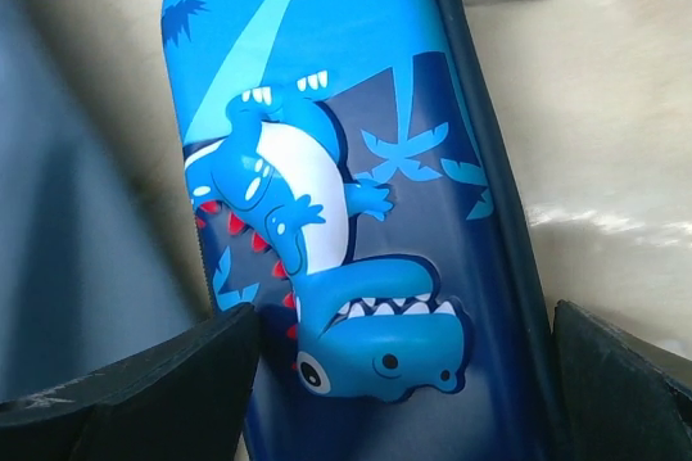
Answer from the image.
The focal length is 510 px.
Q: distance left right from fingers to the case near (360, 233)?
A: left: 12 mm
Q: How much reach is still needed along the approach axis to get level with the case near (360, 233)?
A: 10 mm
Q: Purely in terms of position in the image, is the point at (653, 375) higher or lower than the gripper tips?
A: lower
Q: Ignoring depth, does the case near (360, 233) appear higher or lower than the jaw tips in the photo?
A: higher
